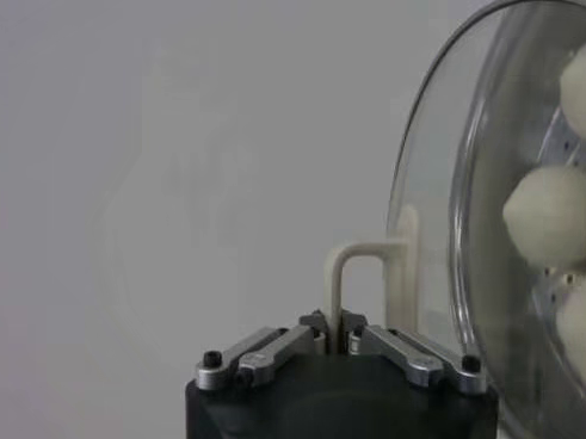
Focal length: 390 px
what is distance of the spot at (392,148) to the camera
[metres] 0.523 metres
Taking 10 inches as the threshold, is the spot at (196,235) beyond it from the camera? Yes
